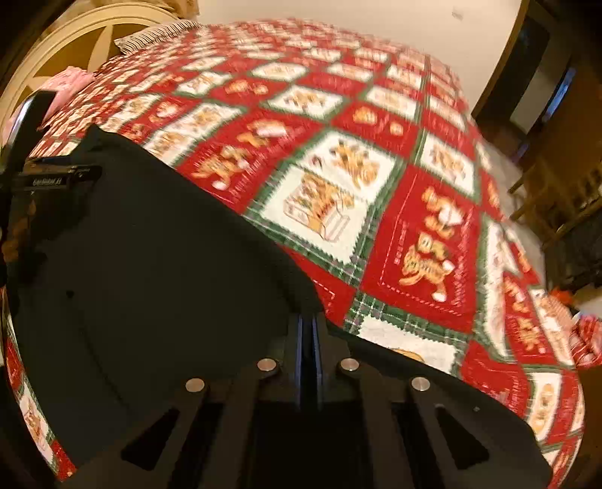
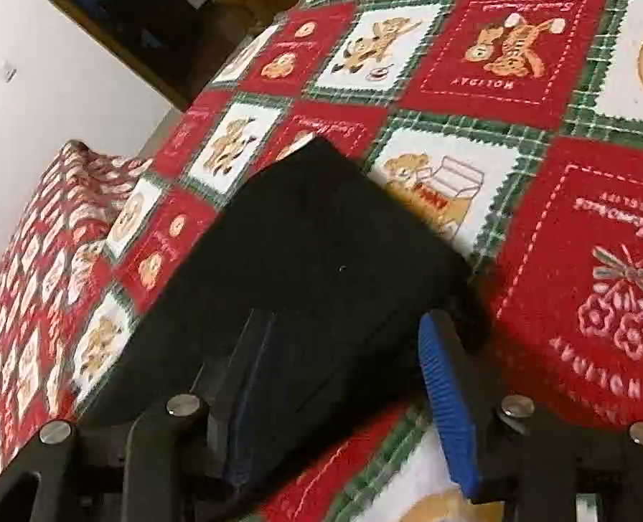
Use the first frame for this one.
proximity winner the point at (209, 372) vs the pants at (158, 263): The point at (209, 372).
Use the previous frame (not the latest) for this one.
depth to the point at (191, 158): 20.3 centimeters.
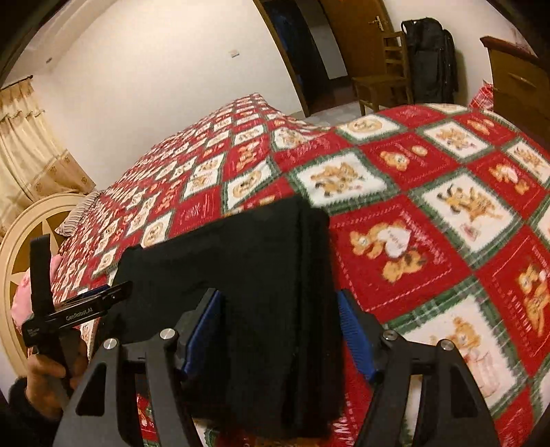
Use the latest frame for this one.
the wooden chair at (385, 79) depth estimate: 109.4 centimeters.
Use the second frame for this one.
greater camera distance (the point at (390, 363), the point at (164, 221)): The point at (164, 221).
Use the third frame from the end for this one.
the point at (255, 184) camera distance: 18.7 centimeters.
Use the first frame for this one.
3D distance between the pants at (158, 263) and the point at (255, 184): 10.2 centimeters.
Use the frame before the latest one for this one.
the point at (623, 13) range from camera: 13.5 centimeters.
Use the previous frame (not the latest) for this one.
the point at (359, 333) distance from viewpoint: 14.8 centimeters.
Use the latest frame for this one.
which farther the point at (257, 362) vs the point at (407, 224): The point at (407, 224).
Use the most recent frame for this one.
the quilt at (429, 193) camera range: 14.3 centimeters.
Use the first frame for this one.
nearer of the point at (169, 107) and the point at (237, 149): The point at (237, 149).
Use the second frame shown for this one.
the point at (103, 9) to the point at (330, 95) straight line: 374.3 centimeters.
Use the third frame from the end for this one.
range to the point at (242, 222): 16.1 centimeters.
